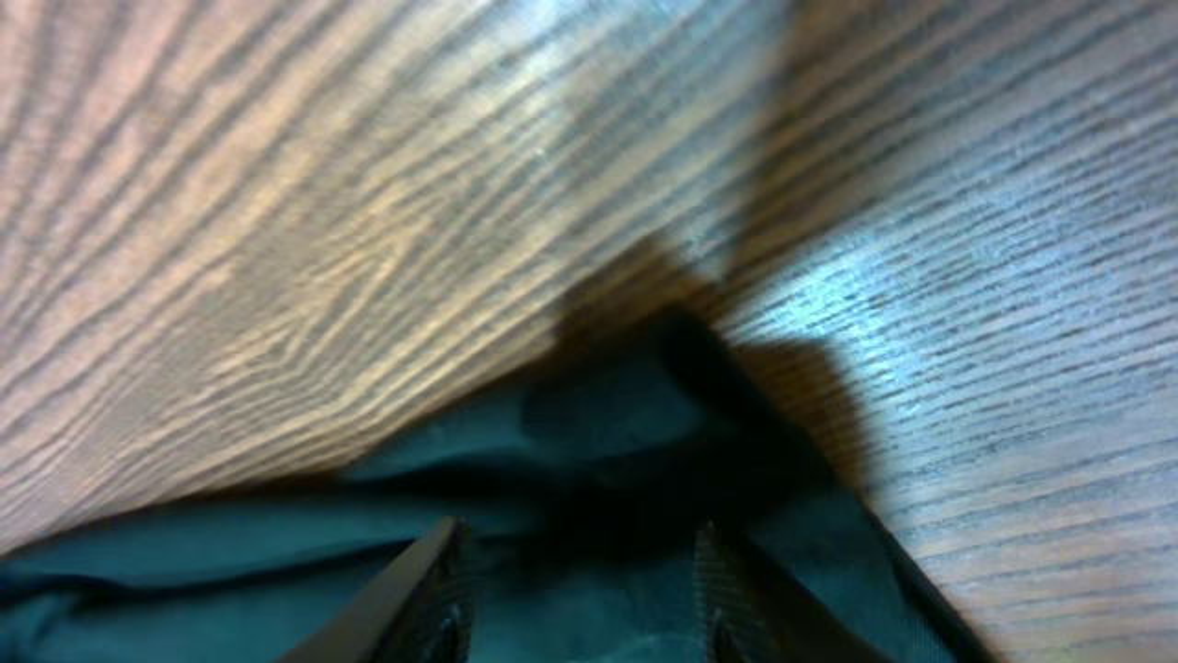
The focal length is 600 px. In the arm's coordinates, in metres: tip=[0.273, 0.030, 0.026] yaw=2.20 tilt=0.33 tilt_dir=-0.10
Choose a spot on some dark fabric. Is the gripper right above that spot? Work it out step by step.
Dark fabric: at (615, 450)
Going straight down, the gripper lands at: (616, 422)
Gap right in the picture: about 0.000 m
Gap up in the picture: about -0.009 m
Picture right, in the arm's axes = (cos(yaw), sin(yaw)) = (cos(2.20), sin(2.20)) = (-0.589, 0.808)
Picture up, in the arm's axes = (-sin(yaw), cos(yaw)) = (-0.808, -0.589)
Move = gap right * picture right + gap up * picture up = 0.000 * (-0.589, 0.808) + (-0.009) * (-0.808, -0.589) = (0.007, 0.005) m
New position = tip + move = (0.273, 0.030) + (0.007, 0.005) = (0.280, 0.035) m
Distance to move = sqrt(0.007^2 + 0.005^2) = 0.009 m
Lined up (within 0.02 m)? 0.009 < 0.02, so yes
